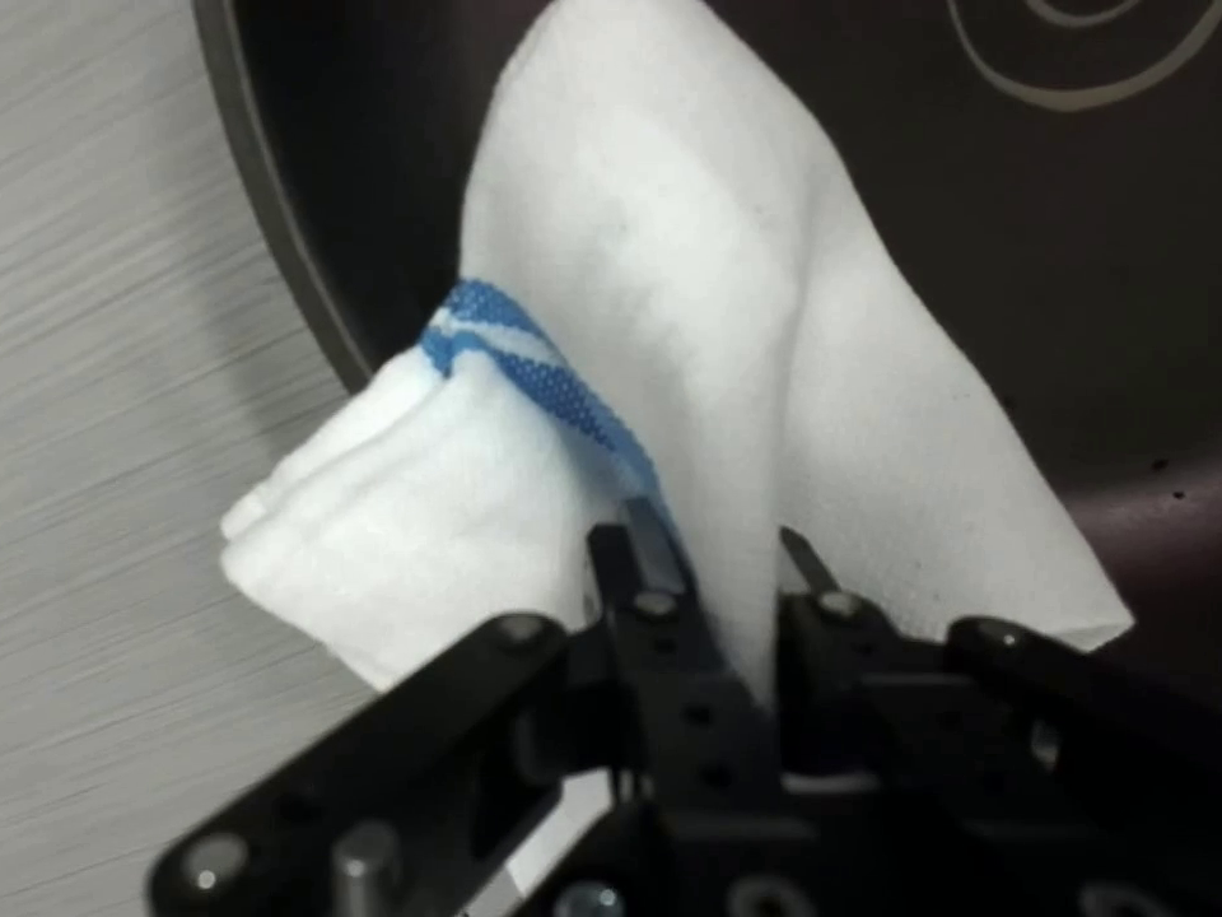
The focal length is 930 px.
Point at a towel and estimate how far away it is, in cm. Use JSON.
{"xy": [688, 352], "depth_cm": 13.9}
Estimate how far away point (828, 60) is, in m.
0.19
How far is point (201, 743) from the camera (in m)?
0.27
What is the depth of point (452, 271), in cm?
19.5
